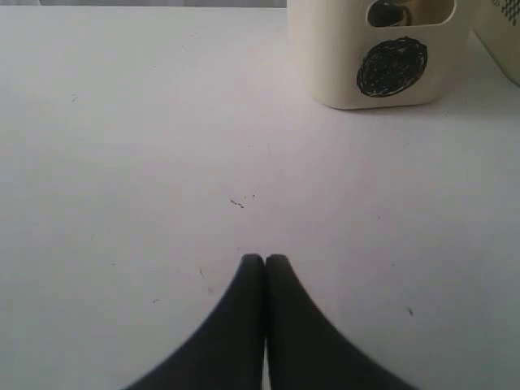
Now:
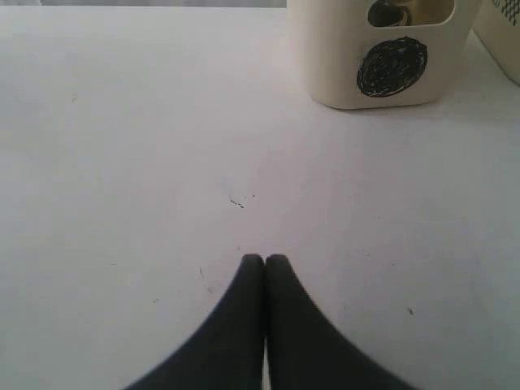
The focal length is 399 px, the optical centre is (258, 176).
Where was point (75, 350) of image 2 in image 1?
[76, 350]
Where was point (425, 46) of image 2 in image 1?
[425, 46]
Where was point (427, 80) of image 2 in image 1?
[427, 80]
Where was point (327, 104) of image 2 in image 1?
[327, 104]
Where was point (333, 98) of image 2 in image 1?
[334, 99]
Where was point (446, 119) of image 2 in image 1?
[446, 119]
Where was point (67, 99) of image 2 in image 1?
[67, 99]
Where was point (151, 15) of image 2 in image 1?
[151, 14]
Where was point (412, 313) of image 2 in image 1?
[411, 313]
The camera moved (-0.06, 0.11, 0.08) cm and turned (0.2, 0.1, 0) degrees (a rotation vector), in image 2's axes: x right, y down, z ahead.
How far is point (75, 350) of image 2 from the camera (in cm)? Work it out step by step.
Match in image 1: (76, 350)
Lens distortion: small
Corrected for the turn = (76, 350) rotated by (-0.2, -0.1, 0) degrees = (75, 352)
Parallax in y = 352 − 350 = 2 px, too small to triangulate
Estimated depth ≈ 22.5 cm
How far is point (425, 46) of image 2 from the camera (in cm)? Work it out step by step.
Match in image 1: (425, 46)
Lens distortion: small
Corrected for the turn = (425, 46) rotated by (-0.2, -0.1, 0) degrees = (424, 48)
Parallax in y = 48 − 46 = 2 px, too small to triangulate
Estimated depth ≈ 35.4 cm
